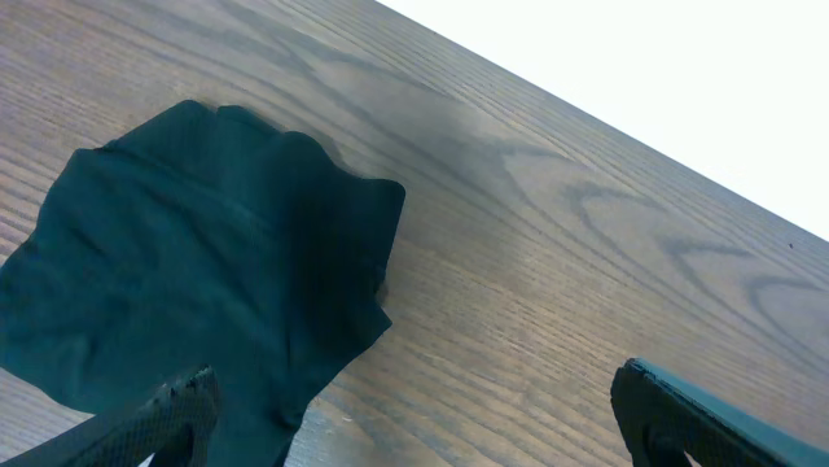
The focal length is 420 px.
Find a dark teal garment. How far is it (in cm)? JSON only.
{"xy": [194, 271], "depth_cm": 23.7}
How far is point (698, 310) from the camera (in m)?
0.384
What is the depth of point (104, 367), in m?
0.215
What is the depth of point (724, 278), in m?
0.405
